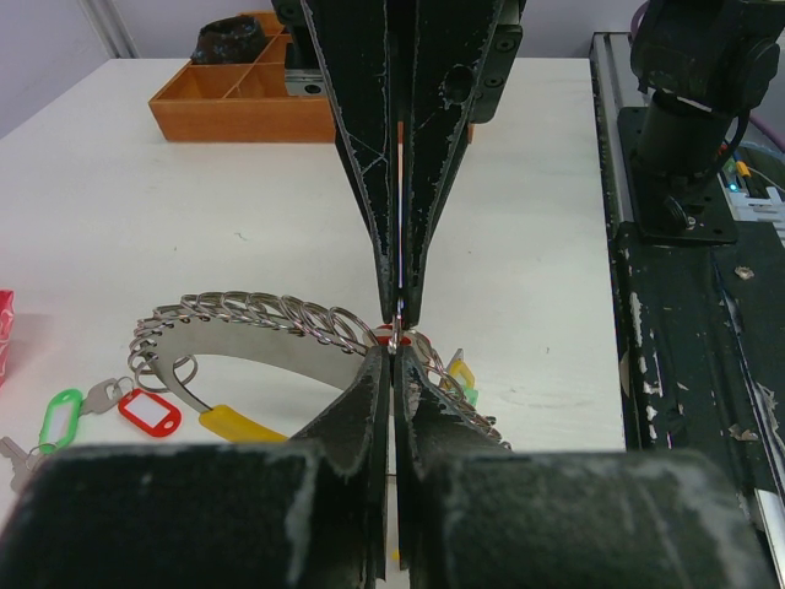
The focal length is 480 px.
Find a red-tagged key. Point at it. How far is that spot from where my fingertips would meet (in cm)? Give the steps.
Where the fingertips would meet: at (392, 355), depth ≈ 14.9 cm
Red-tagged key: at (145, 410), depth ≈ 30.8 cm
Forward = object depth − fingertip depth = 30.8 − 14.9 = 15.9 cm
Right of the fingertips ≈ -16.3 cm
Down from the fingertips ≈ 5.6 cm
Total distance = √(forward² + right² + down²) = √(15.9² + (-16.3)² + 5.6²) = 23.4 cm
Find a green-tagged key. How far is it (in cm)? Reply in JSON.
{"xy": [61, 417], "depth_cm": 31.0}
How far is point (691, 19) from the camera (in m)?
0.310
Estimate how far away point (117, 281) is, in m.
0.394
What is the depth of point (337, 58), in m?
0.114
